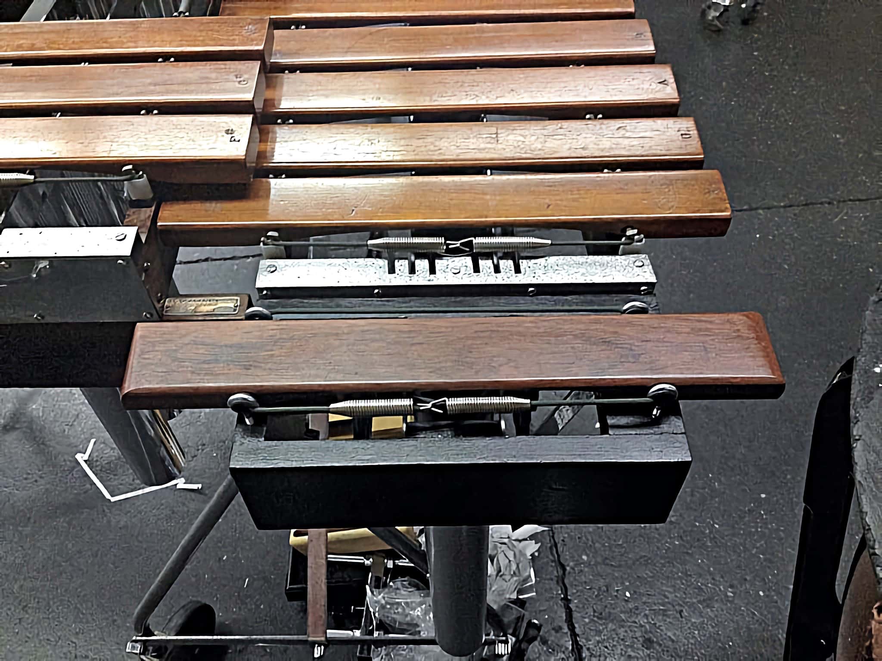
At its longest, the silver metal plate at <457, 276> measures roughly 12.7 in.
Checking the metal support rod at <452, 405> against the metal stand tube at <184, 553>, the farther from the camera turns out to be the metal stand tube.
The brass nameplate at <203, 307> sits 38.5 in from the camera.
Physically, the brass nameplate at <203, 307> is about 2.5 in in length.
